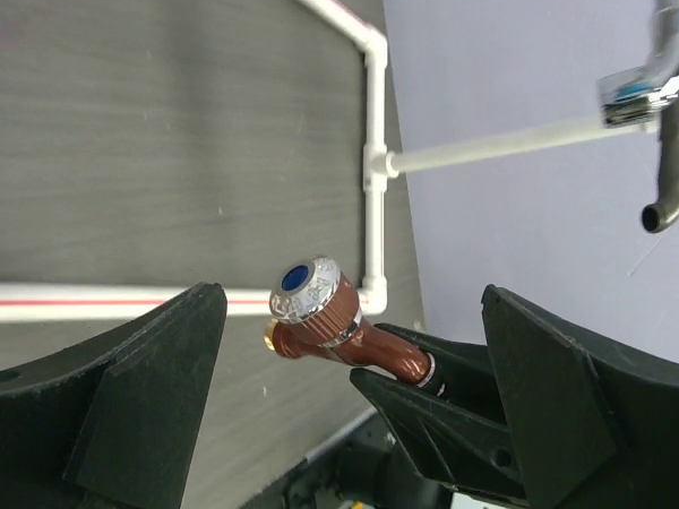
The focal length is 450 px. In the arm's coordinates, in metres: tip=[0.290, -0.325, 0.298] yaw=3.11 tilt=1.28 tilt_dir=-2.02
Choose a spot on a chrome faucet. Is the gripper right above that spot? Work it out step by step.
Chrome faucet: at (660, 89)
Going straight down, the gripper lands at: (43, 309)
Error right in the picture ~ 0.076 m
Error up in the picture ~ 0.080 m
Picture right, in the arm's axes = (cos(yaw), sin(yaw)) = (cos(3.11), sin(3.11)) = (-1.000, 0.032)
Picture up, in the arm's axes = (-sin(yaw), cos(yaw)) = (-0.032, -1.000)
Move = error right * picture right + error up * picture up = 0.076 * (-1.000, 0.032) + 0.080 * (-0.032, -1.000) = (-0.079, -0.078) m
Goal = tip + move = (0.290, -0.325) + (-0.079, -0.078) = (0.211, -0.403) m
Length of the move = sqrt((-0.079)**2 + (-0.078)**2) = 0.111 m
Lined up (within 0.02 m)? 0.111 >= 0.02, so no
